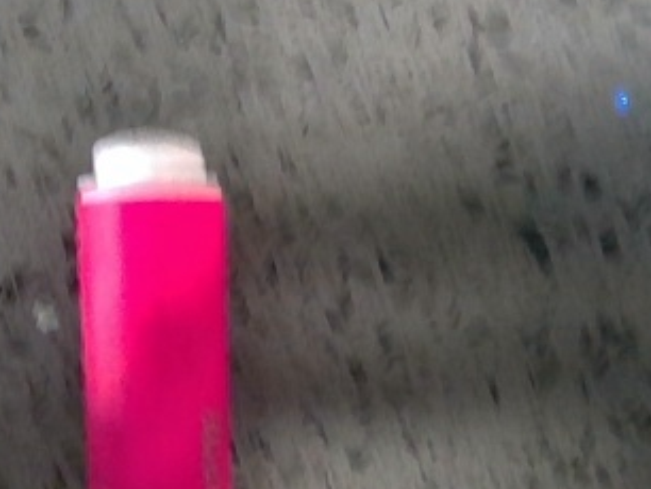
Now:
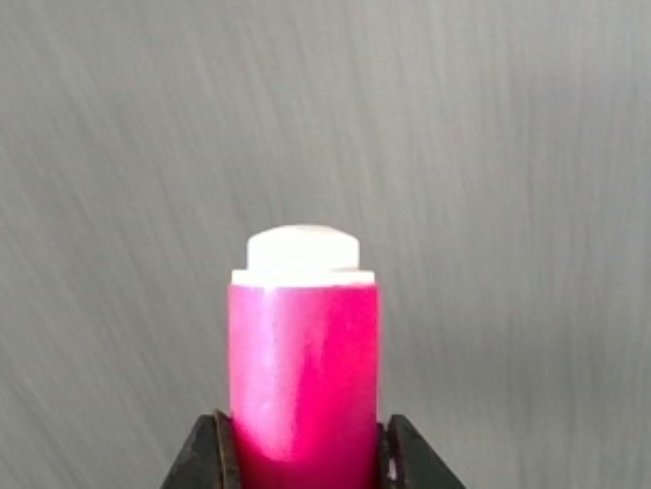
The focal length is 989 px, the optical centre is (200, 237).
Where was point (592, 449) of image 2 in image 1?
[548, 102]
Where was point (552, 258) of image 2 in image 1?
out of view
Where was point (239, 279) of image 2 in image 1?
moved
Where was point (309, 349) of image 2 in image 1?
moved
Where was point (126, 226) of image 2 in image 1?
out of view
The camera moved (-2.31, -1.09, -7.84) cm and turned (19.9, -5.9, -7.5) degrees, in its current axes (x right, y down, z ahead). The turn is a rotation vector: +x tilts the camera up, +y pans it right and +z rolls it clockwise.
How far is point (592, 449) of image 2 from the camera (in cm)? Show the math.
In image 1: (548, 102)
Lens distortion: small
With the camera's turn undone = (548, 102) rotated by (-19.9, 5.9, 7.5) degrees = (669, 508)
Shift in x = 669 - 592 = 77 px
Pixels from centre = 669 - 200 = 469 px
Depth = (focal length * move right - pixels from centre * move ahead) / shift = (989 * (-2.31) - 469 * (-7.84)) / 77 = (-2284.59 - (-3676.96)) / 77 = 1392.37 / 77 = 18.1 cm
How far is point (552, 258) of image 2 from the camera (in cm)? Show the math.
In image 1: out of view, so can't triangulate
Depth by eye: about 19.9 cm
